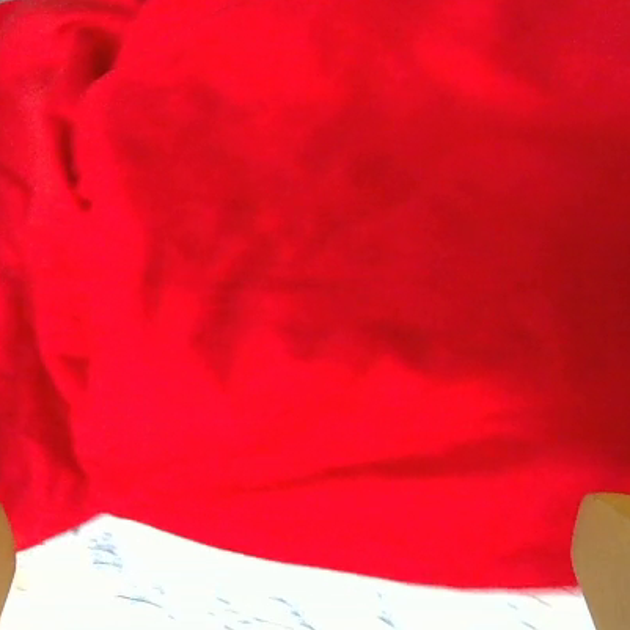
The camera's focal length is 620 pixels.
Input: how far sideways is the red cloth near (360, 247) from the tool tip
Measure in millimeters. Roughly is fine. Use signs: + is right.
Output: 26
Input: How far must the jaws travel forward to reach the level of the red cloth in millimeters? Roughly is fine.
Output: 136
